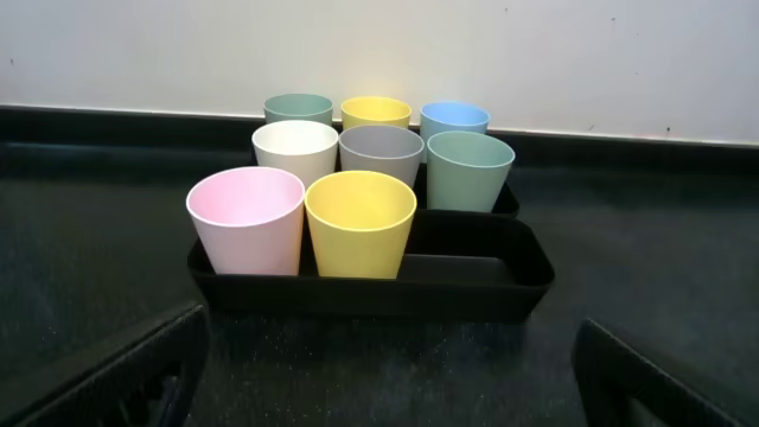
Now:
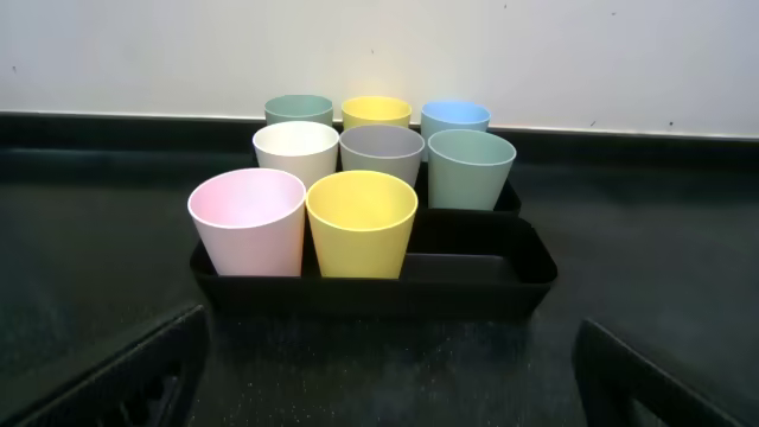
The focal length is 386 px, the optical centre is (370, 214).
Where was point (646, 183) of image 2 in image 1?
[643, 187]
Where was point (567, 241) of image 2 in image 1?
[564, 244]
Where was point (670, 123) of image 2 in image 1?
[667, 129]
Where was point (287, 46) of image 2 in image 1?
[288, 45]
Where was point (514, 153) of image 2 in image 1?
[512, 156]
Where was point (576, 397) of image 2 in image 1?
[572, 400]
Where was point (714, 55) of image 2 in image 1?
[712, 61]
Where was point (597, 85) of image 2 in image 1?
[595, 89]
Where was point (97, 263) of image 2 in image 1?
[94, 260]
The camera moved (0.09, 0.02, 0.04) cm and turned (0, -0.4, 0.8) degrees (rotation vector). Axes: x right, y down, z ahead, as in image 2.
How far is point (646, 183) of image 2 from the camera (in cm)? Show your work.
Same point in image 1: (643, 187)
Lens distortion: small
With the camera's turn undone = (643, 187) rotated by (0, 0.4, -0.8) degrees = (647, 183)
Parallax in x = 647 - 646 = 1 px, too small to triangulate
Estimated depth ≈ 47.4 cm
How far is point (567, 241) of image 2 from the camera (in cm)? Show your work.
Same point in image 1: (564, 244)
Lens distortion: small
With the camera's turn undone = (564, 244) rotated by (0, 0.4, -0.8) degrees = (568, 241)
Parallax in x = 568 - 567 = 1 px, too small to triangulate
Estimated depth ≈ 36.5 cm
